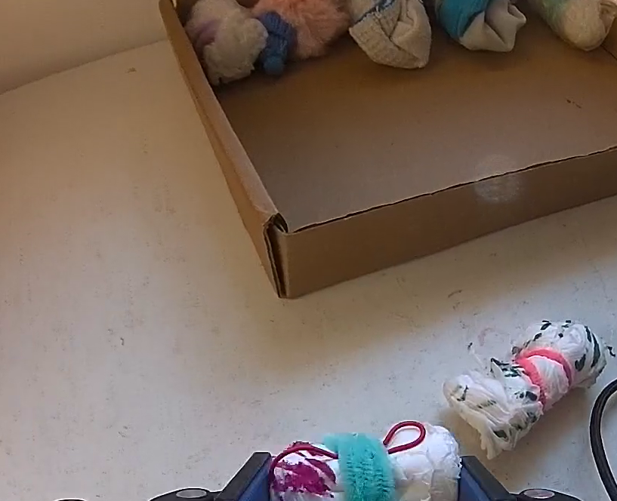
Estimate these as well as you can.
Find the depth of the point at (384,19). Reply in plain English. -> The scene depth at the point at (384,19) is 0.340 m.
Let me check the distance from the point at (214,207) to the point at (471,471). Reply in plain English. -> Straight-line distance, the point at (214,207) to the point at (471,471): 0.211 m.
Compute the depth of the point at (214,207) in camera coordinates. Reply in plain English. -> In camera coordinates, the point at (214,207) has a depth of 0.295 m.
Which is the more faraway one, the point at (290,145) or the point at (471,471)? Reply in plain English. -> In terms of distance to the camera, between the point at (290,145) and the point at (471,471) the larger belongs to the point at (290,145).
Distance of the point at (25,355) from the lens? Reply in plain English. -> The distance from the camera to the point at (25,355) is 0.244 m.
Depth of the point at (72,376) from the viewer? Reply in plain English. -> The scene depth at the point at (72,376) is 0.237 m.
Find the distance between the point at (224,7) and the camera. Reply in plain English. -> The range from the camera to the point at (224,7) is 0.345 m.
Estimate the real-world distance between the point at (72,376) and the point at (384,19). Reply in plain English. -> Taking depth into account, the point at (72,376) and the point at (384,19) are 0.276 m apart.
